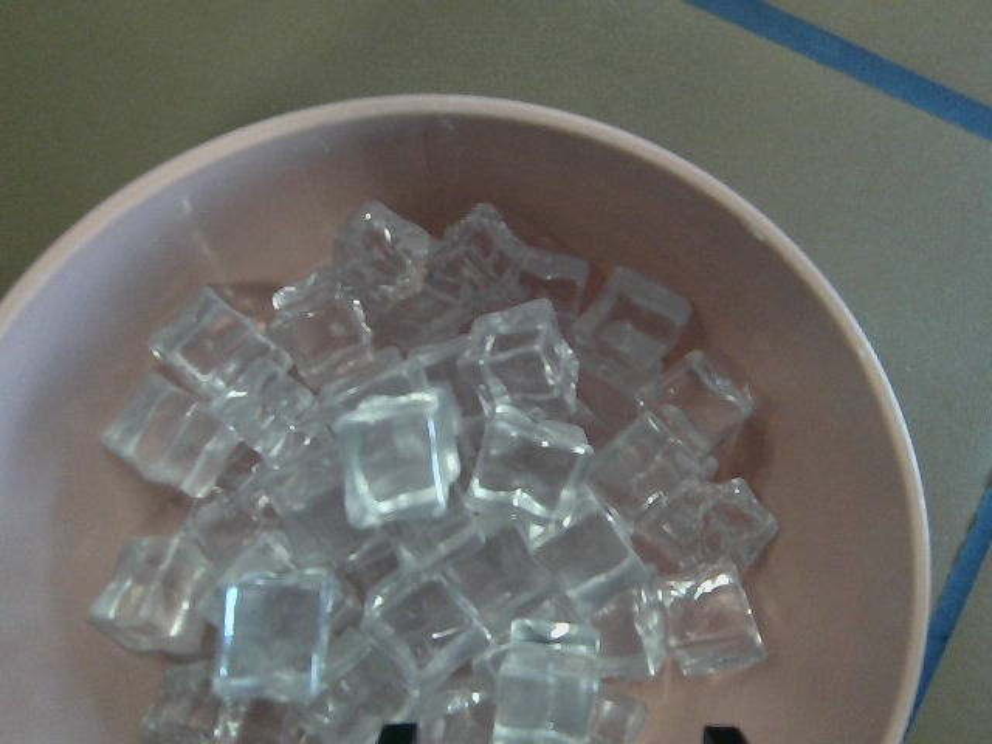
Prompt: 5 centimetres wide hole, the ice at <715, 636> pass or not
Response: yes

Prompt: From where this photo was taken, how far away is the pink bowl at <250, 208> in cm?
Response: 15.2

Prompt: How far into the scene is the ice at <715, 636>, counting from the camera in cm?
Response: 19.1

